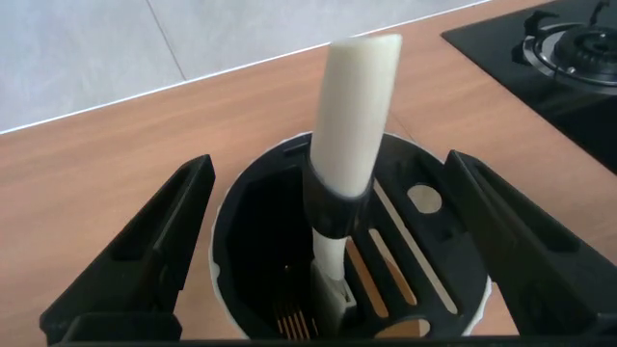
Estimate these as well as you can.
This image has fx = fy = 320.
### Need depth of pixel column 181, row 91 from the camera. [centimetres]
58.7cm or so.

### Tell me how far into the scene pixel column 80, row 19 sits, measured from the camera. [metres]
It's 0.494m away.

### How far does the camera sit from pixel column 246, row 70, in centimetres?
Roughly 61.7cm.

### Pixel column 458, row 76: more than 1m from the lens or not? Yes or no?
No

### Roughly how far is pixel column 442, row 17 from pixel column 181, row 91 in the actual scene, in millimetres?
I'd say 597mm.

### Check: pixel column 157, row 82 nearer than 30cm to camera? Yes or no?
No

